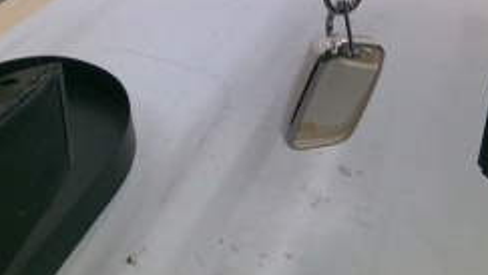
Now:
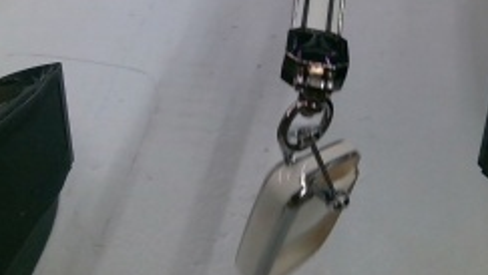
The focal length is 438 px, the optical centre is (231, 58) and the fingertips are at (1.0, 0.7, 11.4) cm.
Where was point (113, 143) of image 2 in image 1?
[185, 125]
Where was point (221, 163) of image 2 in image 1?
[278, 156]
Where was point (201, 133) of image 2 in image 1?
[262, 130]
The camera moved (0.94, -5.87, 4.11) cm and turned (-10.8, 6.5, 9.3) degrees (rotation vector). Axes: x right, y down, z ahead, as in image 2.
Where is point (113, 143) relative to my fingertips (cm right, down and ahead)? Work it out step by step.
In image 1: (185, 125)
Lens distortion: small
With the camera's turn undone = (185, 125) rotated by (10.8, -6.5, -9.3) degrees = (140, 53)
Parallax in y = 53 - 143 = -90 px
Pixels from centre = 53 - 58 = -5 px
Depth = (focal length · move down - pixels from centre · move ahead) / parallax = (438 · (-5.87) - (-5) · 4.11) / (-90) = (-2571.06 - (-20.55)) / (-90) = -2550.51 / (-90) = 28.3 cm
Right of the camera = (x - centre x) · depth / focal length = (113 - 231) · 28.3 / 438 = -7.6 cm
Down from the camera = (y - centre y) · depth / focal length = (143 - 58) · 28.3 / 438 = 5.5 cm
From the fingertips = (right, down, depth) - fingertips = (-7.6, 5.5, 28.3) - (1.0, 0.7, 11.4) = (-8.6, 4.8, 16.9) cm
Between the fingers? no
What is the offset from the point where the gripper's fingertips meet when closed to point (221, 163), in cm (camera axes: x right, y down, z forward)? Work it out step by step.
In image 1: (278, 156)
Lens distortion: small
With the camera's turn undone = (278, 156) rotated by (10.8, -6.5, -9.3) degrees = (236, 67)
Parallax in y = 67 - 163 = -96 px
Pixels from centre = 67 - 58 = 9 px
Depth = (focal length · move down - pixels from centre · move ahead) / parallax = (438 · (-5.87) - 9 · 4.11) / (-96) = (-2571.06 - 36.99) / (-96) = -2608.05 / (-96) = 27.2 cm
Right of the camera = (x - centre x) · depth / focal length = (221 - 231) · 27.2 / 438 = -0.6 cm
Down from the camera = (y - centre y) · depth / focal length = (163 - 58) · 27.2 / 438 = 6.5 cm
From the fingertips = (right, down, depth) - fingertips = (-0.6, 6.5, 27.2) - (1.0, 0.7, 11.4) = (-1.6, 5.8, 15.8) cm
Between the fingers? no
